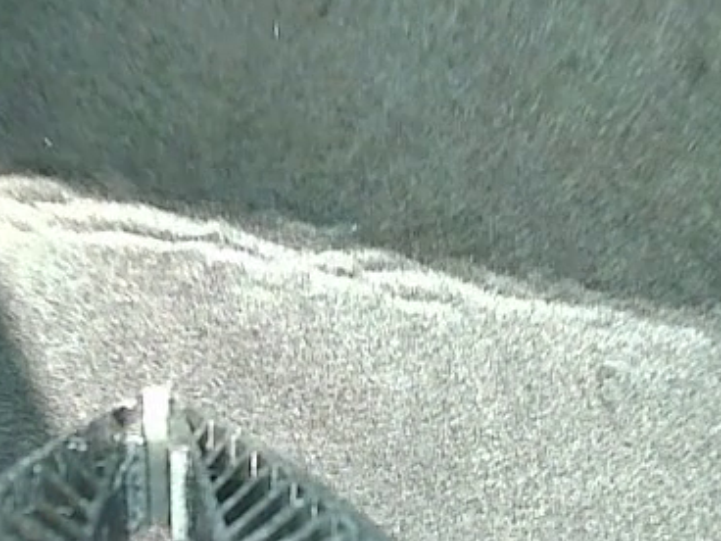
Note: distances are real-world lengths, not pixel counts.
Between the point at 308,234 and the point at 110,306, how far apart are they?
0.05m

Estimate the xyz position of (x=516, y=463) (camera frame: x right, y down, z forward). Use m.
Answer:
(0.038, 0.048, 0.230)

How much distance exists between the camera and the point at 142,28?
0.692ft

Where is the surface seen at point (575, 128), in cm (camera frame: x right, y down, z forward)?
(5.1, -3.4, 22.3)

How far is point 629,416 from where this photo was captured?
0.23 m

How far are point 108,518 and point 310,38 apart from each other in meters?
0.14

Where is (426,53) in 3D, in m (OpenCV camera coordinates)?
(0.015, -0.052, 0.218)

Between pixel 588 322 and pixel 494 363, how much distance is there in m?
0.03

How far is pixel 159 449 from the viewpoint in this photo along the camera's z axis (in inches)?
4.96

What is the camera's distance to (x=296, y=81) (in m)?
0.21

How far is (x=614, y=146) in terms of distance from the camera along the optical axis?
22.4 centimetres

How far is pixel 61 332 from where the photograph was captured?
21.6 cm

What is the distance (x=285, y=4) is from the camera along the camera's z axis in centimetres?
21.4

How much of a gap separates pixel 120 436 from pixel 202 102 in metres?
0.11

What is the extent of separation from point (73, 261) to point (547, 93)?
0.12 m

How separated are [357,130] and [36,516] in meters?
0.14

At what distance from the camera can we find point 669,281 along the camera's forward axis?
22.8 cm

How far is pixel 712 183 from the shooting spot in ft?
0.74
